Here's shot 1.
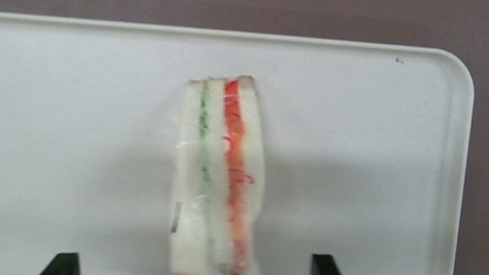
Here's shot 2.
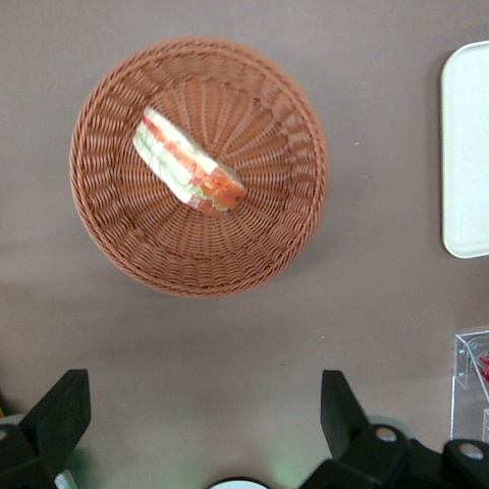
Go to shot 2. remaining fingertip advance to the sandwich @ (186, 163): 244 millimetres
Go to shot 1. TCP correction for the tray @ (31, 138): left: 125 millimetres, then up: 15 millimetres
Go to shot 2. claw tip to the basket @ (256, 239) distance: 361 millimetres
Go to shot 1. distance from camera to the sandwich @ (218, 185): 287 millimetres
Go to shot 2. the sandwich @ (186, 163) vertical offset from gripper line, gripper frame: up: 98 millimetres
